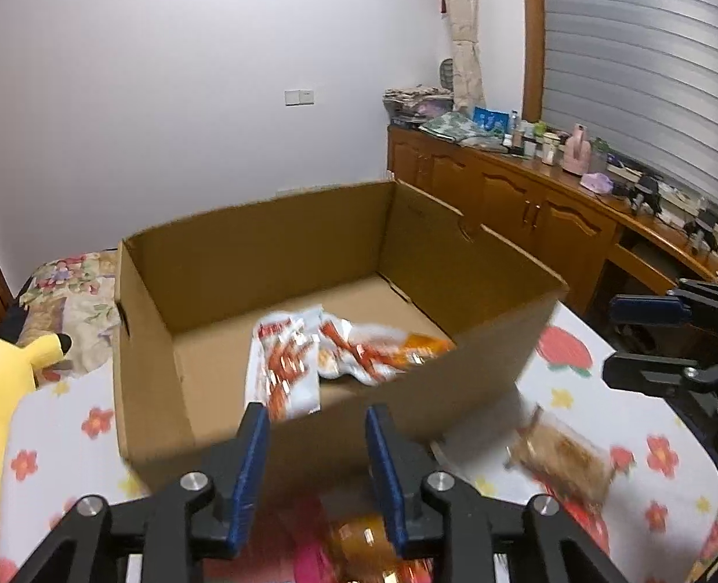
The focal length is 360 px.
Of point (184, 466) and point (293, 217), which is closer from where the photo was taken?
point (184, 466)

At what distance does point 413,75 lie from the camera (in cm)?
202.0

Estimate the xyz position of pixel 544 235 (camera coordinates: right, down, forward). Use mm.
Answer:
(787, -245, 1347)

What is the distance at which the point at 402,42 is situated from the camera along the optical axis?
1858mm

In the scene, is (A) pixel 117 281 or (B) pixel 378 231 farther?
(B) pixel 378 231

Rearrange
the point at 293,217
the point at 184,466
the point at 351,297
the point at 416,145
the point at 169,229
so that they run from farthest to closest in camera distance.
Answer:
the point at 416,145 → the point at 351,297 → the point at 293,217 → the point at 169,229 → the point at 184,466

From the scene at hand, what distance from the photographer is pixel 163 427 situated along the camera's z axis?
182 mm

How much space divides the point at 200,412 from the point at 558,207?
4.692 ft

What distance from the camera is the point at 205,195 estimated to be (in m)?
1.84

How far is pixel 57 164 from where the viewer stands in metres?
1.27

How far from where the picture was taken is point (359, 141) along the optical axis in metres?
2.12

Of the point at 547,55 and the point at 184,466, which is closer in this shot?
the point at 184,466

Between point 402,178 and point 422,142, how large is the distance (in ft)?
1.07

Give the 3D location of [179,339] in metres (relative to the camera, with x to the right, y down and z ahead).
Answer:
(-0.189, 0.048, 0.341)

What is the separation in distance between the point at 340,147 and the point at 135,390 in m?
2.15

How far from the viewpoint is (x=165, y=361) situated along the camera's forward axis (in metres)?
0.27

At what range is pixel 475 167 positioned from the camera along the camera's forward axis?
1.61 metres

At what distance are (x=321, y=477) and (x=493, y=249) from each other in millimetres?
234

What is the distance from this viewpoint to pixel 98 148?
4.497ft

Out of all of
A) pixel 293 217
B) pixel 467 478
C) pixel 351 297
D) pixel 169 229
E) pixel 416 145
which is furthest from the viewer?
pixel 416 145

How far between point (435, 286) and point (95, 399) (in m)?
0.37

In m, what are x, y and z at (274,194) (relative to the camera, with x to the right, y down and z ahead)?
(-0.495, -0.592, 2.047)

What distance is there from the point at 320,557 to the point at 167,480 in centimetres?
10.9
